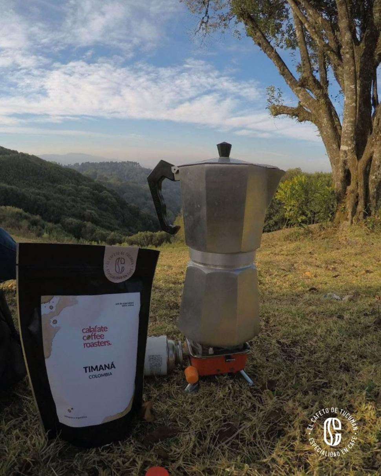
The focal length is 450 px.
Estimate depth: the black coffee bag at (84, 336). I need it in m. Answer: 0.518
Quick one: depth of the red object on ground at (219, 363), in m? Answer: 0.662
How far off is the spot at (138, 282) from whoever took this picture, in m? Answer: 0.540
